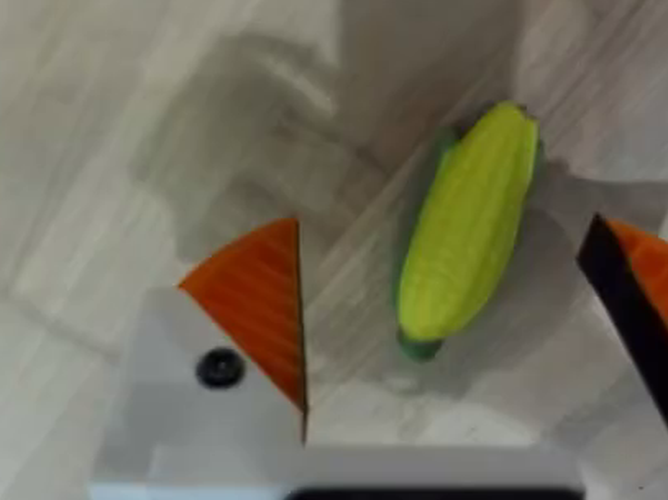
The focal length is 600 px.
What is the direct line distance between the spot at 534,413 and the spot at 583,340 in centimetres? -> roughly 3.9 cm
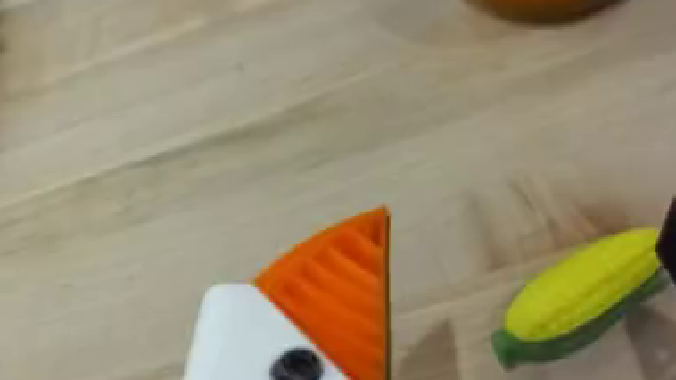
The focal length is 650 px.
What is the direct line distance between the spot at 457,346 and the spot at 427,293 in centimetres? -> roughly 2.0 cm
